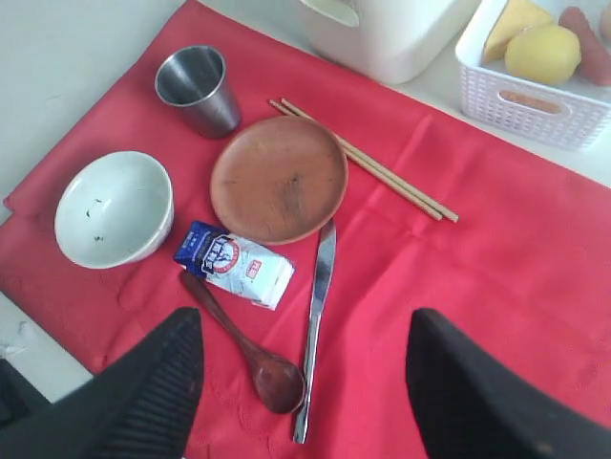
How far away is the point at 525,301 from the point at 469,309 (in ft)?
0.150

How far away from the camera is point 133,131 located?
574 mm

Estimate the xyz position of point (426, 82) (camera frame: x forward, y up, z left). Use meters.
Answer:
(0.510, 0.138, -0.133)

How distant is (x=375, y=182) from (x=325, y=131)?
77 millimetres

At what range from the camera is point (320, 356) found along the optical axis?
422 mm

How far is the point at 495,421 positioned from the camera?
0.235ft

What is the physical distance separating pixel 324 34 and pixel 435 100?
5.43 inches

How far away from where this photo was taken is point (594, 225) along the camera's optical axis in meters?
0.407

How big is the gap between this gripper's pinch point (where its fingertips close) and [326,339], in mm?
316

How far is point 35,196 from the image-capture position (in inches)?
21.75

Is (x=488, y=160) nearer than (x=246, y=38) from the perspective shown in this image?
Yes

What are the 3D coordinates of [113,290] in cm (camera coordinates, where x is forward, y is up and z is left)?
(49.7, -8.3, 20.0)

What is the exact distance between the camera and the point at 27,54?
69.8cm

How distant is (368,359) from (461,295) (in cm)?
9.8

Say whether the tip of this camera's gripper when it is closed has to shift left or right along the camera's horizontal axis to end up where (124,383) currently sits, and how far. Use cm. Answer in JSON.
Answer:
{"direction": "left", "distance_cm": 3.2}

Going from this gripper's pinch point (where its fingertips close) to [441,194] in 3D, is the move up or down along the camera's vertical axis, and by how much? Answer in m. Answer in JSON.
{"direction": "up", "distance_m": 0.050}

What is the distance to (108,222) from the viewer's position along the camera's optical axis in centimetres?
52.5

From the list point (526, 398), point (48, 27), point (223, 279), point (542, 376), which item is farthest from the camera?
point (48, 27)

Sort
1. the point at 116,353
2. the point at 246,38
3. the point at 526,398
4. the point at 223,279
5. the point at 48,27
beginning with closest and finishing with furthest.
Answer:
the point at 526,398
the point at 223,279
the point at 116,353
the point at 246,38
the point at 48,27

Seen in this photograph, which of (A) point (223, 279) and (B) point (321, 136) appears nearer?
(A) point (223, 279)

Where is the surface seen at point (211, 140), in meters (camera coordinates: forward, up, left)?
(0.548, 0.083, 0.107)

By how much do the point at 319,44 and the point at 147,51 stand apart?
23.3cm

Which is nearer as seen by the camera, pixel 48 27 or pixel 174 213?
pixel 174 213

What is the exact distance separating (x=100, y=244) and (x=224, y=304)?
0.528ft

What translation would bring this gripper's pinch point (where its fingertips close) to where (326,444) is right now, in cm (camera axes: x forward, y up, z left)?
(27.1, -15.8, -1.7)

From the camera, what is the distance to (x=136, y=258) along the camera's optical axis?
464 millimetres

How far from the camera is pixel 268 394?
41.4 cm
